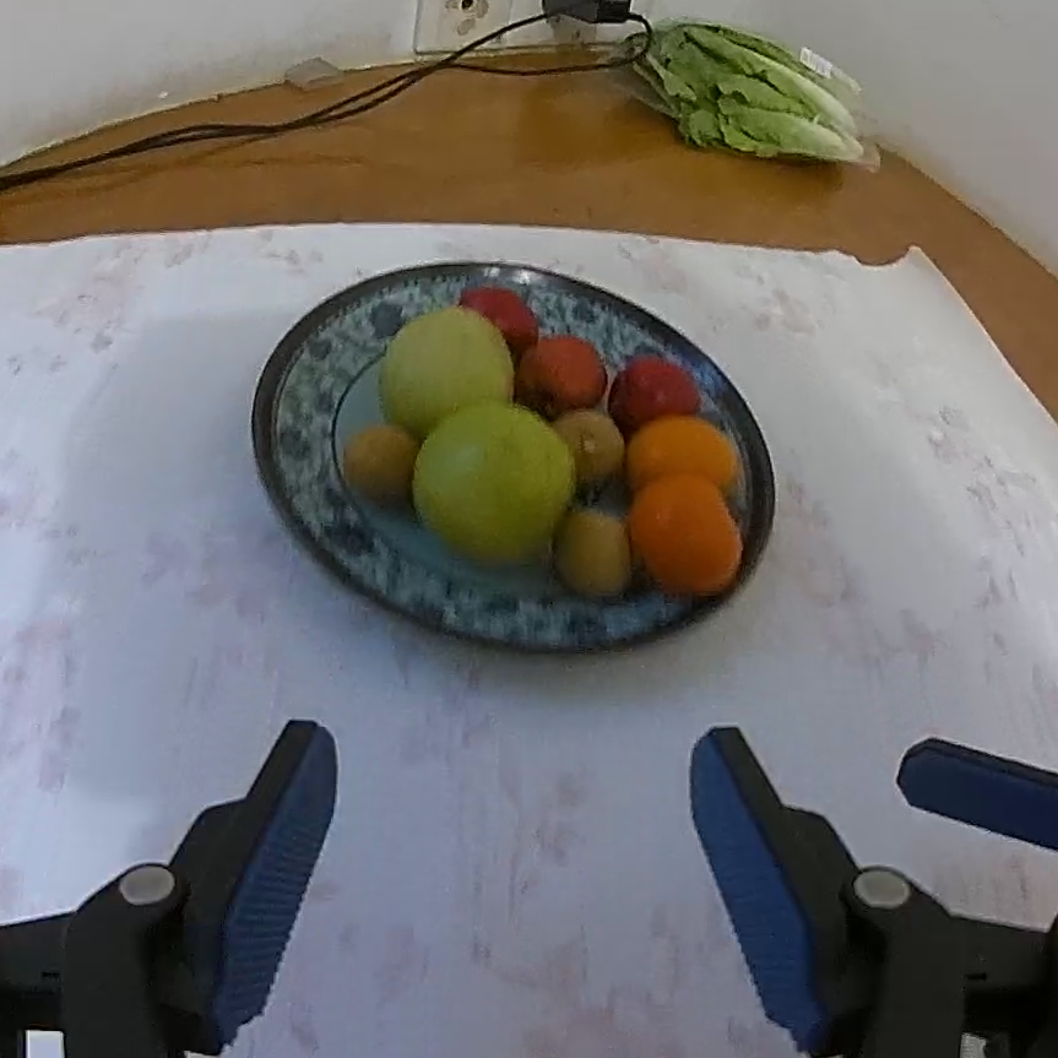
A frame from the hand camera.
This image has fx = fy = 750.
**Question:** Estimate depth: the red apple at pixel (563, 373). Use inches. Return JSON.
**Answer:** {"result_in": 9.5}

**Question:** More than 4.5 inches wide: is that true of the blue-patterned plate? Return JSON.
**Answer:** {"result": true}

**Question:** Depth to the small red fruit at pixel (651, 390), please. Use inches. Return JSON.
**Answer:** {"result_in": 9.7}

